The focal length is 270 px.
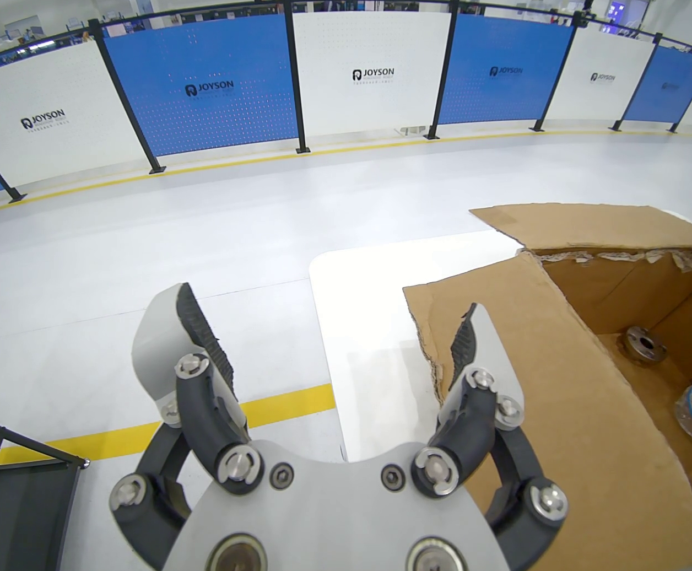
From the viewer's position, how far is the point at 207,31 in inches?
74.71

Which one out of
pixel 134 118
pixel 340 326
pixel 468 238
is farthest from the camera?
pixel 134 118

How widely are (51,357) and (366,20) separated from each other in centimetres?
313.4

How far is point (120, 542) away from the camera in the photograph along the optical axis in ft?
2.096

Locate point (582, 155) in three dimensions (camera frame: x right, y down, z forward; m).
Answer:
(2.520, -1.389, 2.761)

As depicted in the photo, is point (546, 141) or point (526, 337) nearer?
point (526, 337)

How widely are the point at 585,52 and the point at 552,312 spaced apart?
14.700 feet

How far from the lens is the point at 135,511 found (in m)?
0.056

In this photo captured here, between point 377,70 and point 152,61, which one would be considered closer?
point 152,61

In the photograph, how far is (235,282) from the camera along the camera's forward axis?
1.386 meters

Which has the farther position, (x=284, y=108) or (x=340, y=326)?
(x=284, y=108)

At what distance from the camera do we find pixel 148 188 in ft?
7.094

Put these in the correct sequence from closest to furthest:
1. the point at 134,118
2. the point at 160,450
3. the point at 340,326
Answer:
the point at 160,450 → the point at 340,326 → the point at 134,118

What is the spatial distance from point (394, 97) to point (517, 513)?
10.570ft

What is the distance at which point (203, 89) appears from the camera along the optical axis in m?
2.134

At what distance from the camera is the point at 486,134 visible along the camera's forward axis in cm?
310.5

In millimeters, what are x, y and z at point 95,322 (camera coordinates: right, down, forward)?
(-1238, 178, 1189)

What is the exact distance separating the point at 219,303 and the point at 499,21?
11.515 ft

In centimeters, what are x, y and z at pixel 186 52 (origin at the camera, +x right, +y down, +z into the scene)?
(-125.2, -183.9, 193.9)

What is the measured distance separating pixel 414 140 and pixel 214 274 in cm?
260.7

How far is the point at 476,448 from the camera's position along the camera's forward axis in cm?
6.7

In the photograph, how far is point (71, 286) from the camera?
4.443 ft

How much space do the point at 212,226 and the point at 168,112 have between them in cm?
134.2
